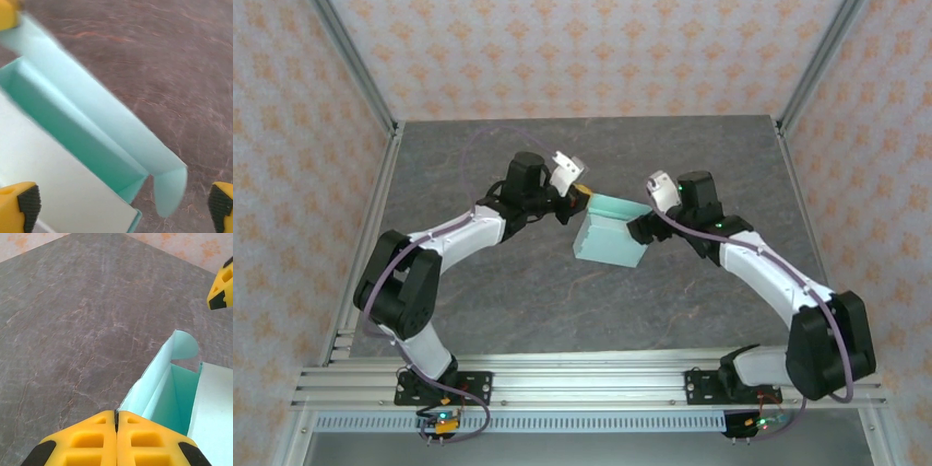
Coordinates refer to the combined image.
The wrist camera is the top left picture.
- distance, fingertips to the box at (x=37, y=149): 6 centimeters
